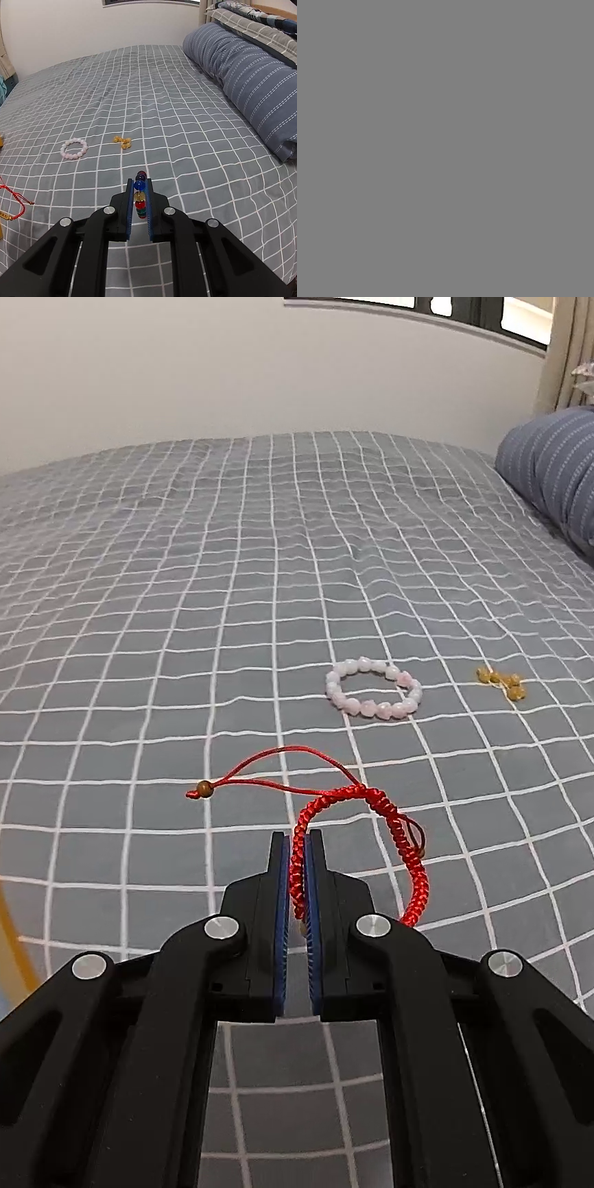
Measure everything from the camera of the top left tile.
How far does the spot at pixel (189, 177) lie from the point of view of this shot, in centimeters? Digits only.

24.7

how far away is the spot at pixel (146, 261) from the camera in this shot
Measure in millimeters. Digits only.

160

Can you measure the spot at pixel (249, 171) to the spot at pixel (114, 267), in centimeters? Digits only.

30.2

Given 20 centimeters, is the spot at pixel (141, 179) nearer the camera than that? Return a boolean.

True

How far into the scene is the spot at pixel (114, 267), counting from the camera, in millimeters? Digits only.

152

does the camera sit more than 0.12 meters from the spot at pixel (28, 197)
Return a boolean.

True

